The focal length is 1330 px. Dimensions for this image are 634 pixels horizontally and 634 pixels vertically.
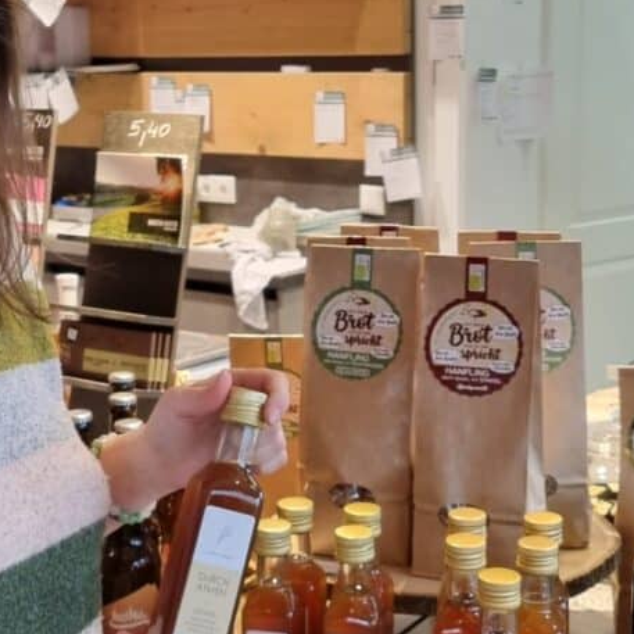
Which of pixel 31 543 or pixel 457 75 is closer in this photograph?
pixel 31 543

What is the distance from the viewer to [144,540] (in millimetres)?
1305

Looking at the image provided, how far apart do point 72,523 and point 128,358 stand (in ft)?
3.10

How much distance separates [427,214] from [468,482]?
110 inches

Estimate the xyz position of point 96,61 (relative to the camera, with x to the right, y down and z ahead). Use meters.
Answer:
(-0.78, -0.91, 4.67)

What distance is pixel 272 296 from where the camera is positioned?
145 inches

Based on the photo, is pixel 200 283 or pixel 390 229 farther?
pixel 200 283

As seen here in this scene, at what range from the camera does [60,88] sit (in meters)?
4.32

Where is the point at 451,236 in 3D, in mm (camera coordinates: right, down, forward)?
(391, -235, 3882)

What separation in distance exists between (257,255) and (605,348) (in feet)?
4.44

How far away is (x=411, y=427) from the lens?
131cm

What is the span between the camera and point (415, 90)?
13.0 ft

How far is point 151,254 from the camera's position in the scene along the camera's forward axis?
189cm

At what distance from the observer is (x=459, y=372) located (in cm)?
127

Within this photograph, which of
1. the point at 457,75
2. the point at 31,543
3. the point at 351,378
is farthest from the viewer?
the point at 457,75

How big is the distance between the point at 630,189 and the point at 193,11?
160cm

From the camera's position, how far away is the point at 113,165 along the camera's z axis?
1.93 metres

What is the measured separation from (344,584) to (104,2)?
376 centimetres

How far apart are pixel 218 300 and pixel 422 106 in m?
0.85

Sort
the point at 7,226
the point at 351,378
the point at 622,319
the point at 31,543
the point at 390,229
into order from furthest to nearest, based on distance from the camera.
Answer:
the point at 622,319 > the point at 390,229 > the point at 351,378 > the point at 7,226 > the point at 31,543

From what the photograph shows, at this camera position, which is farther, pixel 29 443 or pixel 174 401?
pixel 174 401

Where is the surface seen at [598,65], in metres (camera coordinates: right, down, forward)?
(0.92, -0.83, 4.40)

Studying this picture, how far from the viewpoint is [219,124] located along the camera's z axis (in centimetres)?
439
